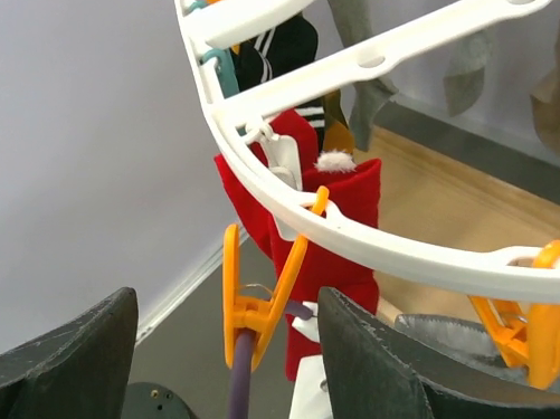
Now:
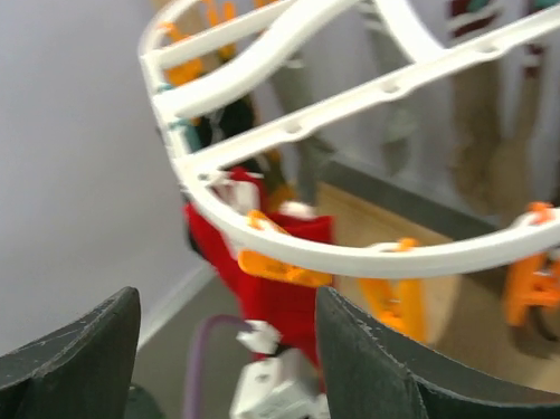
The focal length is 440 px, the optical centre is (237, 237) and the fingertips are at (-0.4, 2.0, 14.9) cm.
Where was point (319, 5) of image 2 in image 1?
out of view
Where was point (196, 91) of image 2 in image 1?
[233, 11]
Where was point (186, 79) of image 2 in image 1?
out of view
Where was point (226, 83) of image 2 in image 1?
[272, 1]
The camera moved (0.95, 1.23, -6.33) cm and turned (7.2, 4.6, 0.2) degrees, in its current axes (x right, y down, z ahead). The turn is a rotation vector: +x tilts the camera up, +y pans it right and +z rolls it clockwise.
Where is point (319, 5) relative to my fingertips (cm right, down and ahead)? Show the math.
In image 1: out of view, so can't triangulate
Estimated depth ≈ 28.2 cm
Right of the camera ≈ 5.3 cm
Down from the camera ≈ -15.1 cm
From the fingertips = (right, down, depth) - fingertips = (5.3, -15.1, 28.2) - (-0.4, 2.0, 14.9) = (5.7, -17.1, 13.3) cm
Would the fingertips close on that exact spot? no
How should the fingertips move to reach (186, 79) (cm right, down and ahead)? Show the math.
In image 1: out of view, so can't triangulate
Estimated depth ≈ 35.8 cm
Right of the camera ≈ -4.3 cm
Down from the camera ≈ -12.9 cm
From the fingertips = (right, down, depth) - fingertips = (-4.3, -12.9, 35.8) - (-0.4, 2.0, 14.9) = (-3.9, -14.9, 20.9) cm
Would the fingertips close on that exact spot? no
